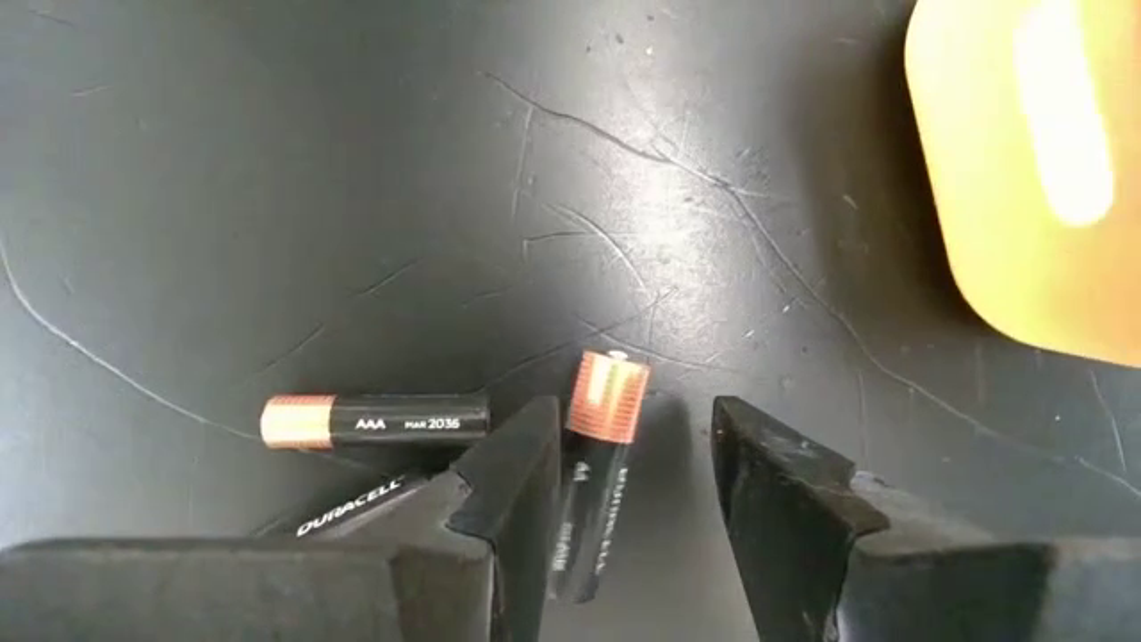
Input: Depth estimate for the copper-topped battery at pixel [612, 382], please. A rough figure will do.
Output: 5 inches
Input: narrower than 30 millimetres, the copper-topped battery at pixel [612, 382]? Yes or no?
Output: yes
